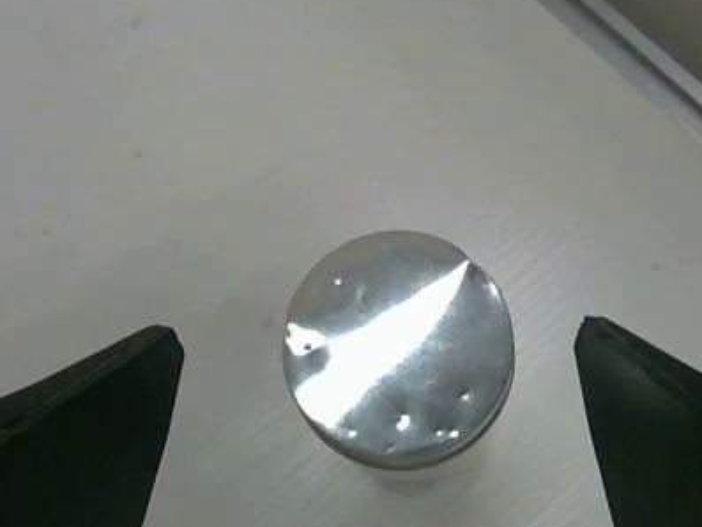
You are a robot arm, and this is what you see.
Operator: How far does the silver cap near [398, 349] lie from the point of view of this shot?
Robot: 169 millimeters.
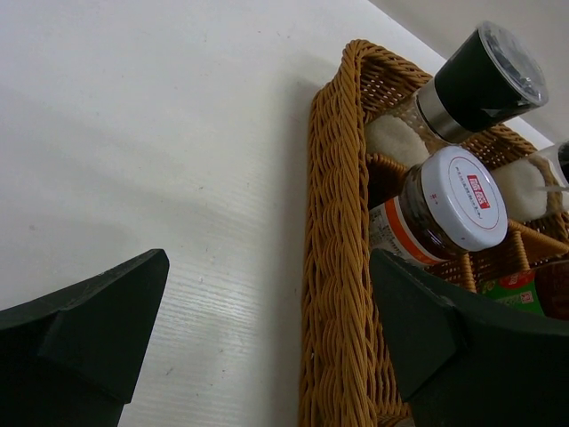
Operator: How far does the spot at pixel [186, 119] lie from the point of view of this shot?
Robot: 242 millimeters.
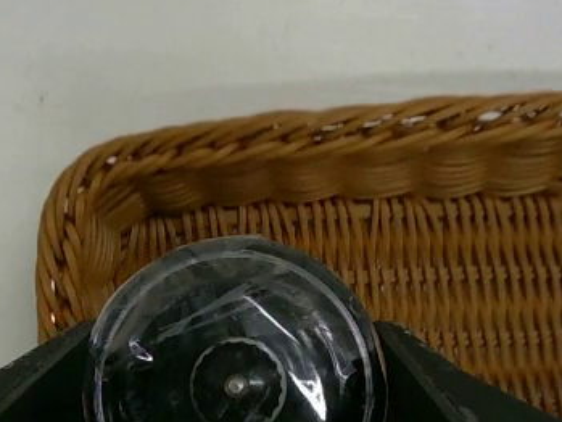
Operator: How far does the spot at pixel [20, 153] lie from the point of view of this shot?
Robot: 280 millimeters.
